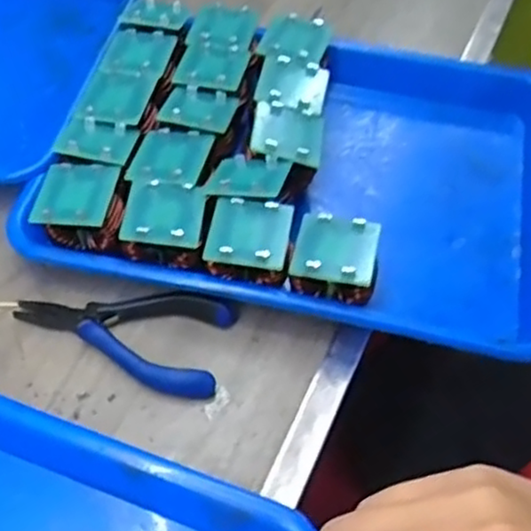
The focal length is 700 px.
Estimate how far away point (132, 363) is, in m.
0.401
